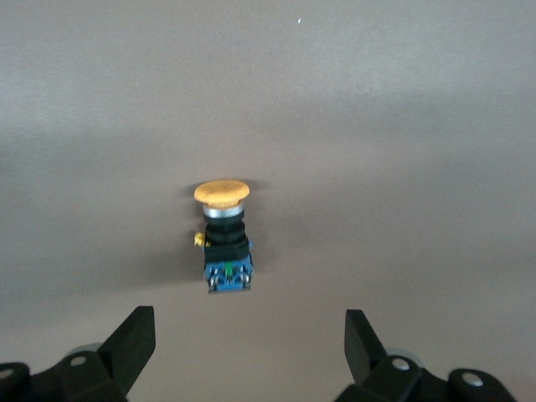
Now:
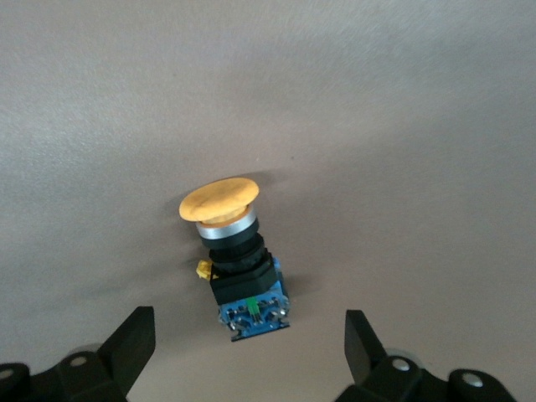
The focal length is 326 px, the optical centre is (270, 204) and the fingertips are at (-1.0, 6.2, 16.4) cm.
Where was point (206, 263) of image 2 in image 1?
[201, 234]
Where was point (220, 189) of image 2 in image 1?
[225, 185]
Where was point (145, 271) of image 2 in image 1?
[153, 232]
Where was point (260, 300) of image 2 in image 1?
[235, 265]
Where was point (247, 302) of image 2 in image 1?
[225, 265]
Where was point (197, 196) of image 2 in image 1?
[208, 186]
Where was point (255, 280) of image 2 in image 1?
[234, 250]
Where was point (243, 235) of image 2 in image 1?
[233, 219]
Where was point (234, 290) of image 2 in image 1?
[219, 254]
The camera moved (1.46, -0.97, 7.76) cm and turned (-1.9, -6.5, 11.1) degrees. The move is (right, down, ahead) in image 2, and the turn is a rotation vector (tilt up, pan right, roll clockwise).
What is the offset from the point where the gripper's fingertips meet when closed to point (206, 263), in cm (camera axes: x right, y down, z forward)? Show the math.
Match in image 1: (201, 234)
Lens distortion: small
Without the rotation = (201, 234) rotated by (1.9, 6.5, -11.1) degrees = (245, 232)
Disparity in x = 245 - 206 = 39 px
Pixels from centre = 245 - 270 = -25 px
Depth = (focal length * move right - pixels from centre * move ahead) / disparity = (326 * 1.46 - (-25) * 7.76) / 39 = (475.96 - (-194)) / 39 = 669.96 / 39 = 17.2 cm
Right of the camera = (x - centre x) * depth / focal length = (206 - 270) * 17.2 / 326 = -3.4 cm
Down from the camera = (y - centre y) * depth / focal length = (263 - 204) * 17.2 / 326 = 3.1 cm
Offset = (right, down, depth) - fingertips = (-3.4, 3.1, 17.2) - (-1.0, 6.2, 16.4) = (-2.4, -3.1, 0.8) cm
Between the fingers? no
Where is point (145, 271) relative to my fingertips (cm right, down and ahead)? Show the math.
Match in image 1: (153, 232)
Lens distortion: small
Without the rotation = (153, 232) rotated by (1.9, 6.5, -11.1) degrees = (200, 238)
Disparity in x = 200 - 145 = 55 px
Pixels from centre = 200 - 270 = -70 px
Depth = (focal length * move right - pixels from centre * move ahead) / disparity = (326 * 1.46 - (-70) * 7.76) / 55 = (475.96 - (-543.2)) / 55 = 1019.16 / 55 = 18.5 cm
Right of the camera = (x - centre x) * depth / focal length = (145 - 270) * 18.5 / 326 = -7.1 cm
Down from the camera = (y - centre y) * depth / focal length = (271 - 204) * 18.5 / 326 = 3.8 cm
Offset = (right, down, depth) - fingertips = (-7.1, 3.8, 18.5) - (-1.0, 6.2, 16.4) = (-6.1, -2.4, 2.1) cm
Between the fingers? no
